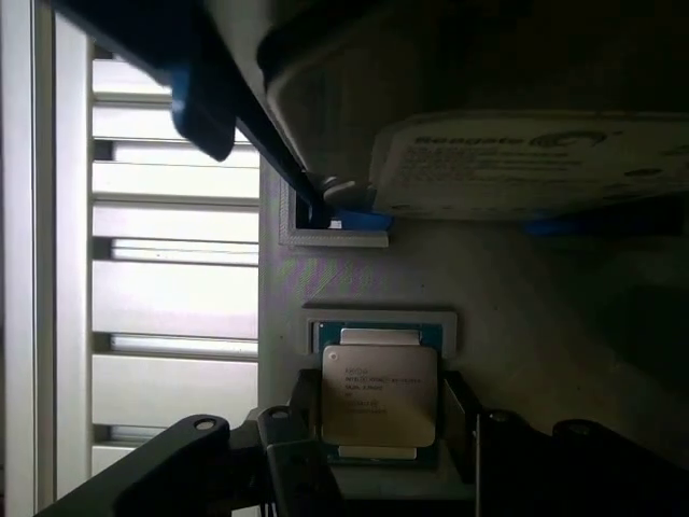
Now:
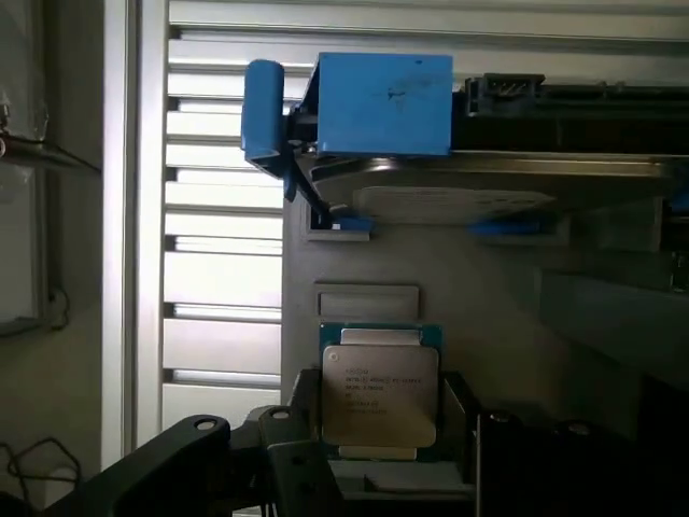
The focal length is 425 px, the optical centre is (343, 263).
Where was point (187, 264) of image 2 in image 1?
[127, 276]
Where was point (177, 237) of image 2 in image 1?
[110, 240]
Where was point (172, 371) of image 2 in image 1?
[109, 428]
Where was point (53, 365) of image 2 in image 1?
hidden
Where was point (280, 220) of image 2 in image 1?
[254, 214]
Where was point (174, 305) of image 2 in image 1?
[112, 335]
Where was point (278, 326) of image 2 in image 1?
[253, 365]
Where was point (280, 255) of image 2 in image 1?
[255, 265]
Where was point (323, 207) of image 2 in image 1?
[315, 191]
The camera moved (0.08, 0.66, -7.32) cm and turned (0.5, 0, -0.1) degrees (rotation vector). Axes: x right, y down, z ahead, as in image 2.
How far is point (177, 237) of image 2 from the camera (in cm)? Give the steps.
In image 1: (110, 240)
Lens distortion: small
With the camera's turn undone = (110, 240) rotated by (-0.5, 0, 0.1) degrees = (110, 243)
Shift in x = 110 - 177 = -67 px
Pixels from centre = 110 - 343 = -233 px
Depth = (focal length * move right - pixels from centre * move ahead) / shift = (425 * 0.08 - (-233) * (-7.32)) / (-67) = (34 - 1705.56) / (-67) = -1671.56 / (-67) = 24.9 cm
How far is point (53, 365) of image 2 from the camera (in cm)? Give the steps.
In image 1: hidden, so can't triangulate
Depth by eye ≈ 109.0 cm
